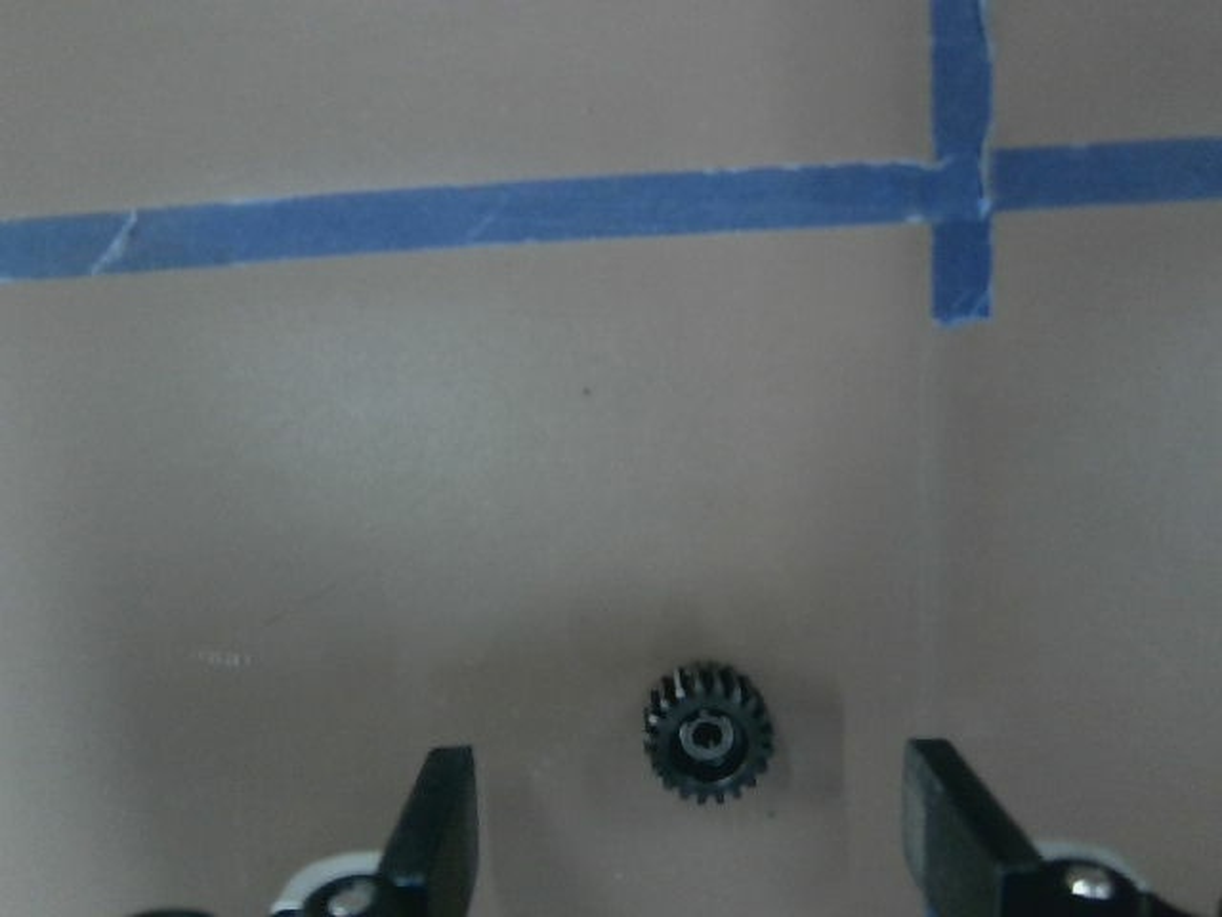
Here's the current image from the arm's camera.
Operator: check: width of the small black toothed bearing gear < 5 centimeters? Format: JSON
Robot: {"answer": true}
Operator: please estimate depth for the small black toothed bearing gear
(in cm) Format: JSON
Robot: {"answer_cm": 15.3}
